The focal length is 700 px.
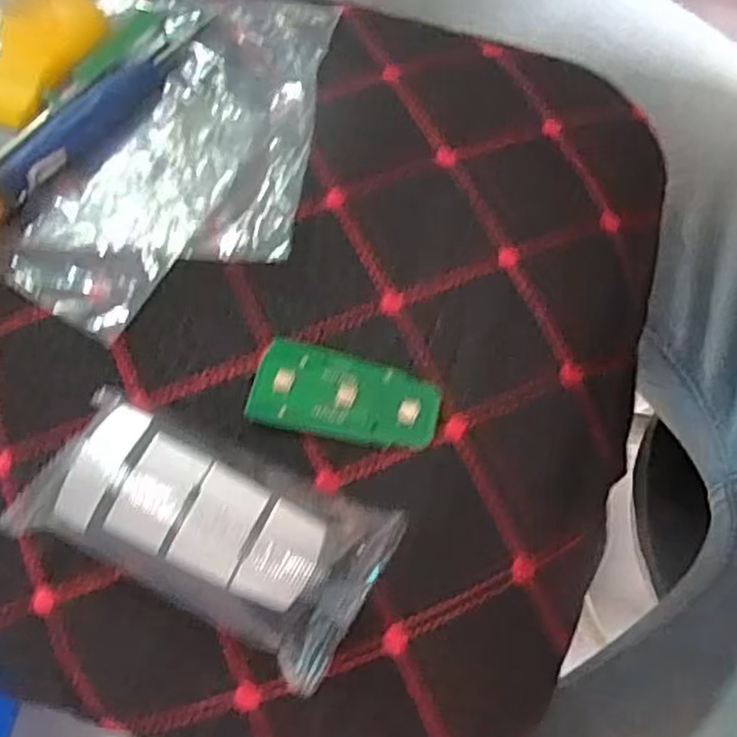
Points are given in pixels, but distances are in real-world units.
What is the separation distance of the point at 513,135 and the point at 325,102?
67 mm

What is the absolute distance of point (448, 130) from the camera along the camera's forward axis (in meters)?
0.25

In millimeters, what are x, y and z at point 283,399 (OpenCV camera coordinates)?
(-25, 9, 202)

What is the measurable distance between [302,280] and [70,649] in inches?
4.95

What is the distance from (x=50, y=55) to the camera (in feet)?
0.81

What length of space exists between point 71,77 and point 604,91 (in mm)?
194

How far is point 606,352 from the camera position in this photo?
0.745 feet

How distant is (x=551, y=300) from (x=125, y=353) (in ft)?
0.44

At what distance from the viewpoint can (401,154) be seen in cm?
24.3

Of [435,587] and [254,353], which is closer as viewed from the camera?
[435,587]

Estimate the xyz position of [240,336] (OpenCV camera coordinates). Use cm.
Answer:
(-4.0, -1.0, 21.5)

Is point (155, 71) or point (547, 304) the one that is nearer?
point (547, 304)

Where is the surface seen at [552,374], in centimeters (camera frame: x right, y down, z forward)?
(5.5, 0.2, 21.4)

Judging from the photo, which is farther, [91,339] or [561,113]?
[561,113]

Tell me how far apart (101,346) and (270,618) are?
0.317 feet

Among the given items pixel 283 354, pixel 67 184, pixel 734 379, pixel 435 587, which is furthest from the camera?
pixel 734 379

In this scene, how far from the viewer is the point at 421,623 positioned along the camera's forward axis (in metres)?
0.18

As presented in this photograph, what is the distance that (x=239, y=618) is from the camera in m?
0.17

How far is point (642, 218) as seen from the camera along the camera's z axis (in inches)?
9.66

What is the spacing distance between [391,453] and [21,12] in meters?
0.21

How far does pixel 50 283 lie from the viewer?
0.713ft

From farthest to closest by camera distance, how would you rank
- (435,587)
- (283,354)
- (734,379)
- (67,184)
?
(734,379)
(67,184)
(283,354)
(435,587)

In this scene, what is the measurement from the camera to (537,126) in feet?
0.83
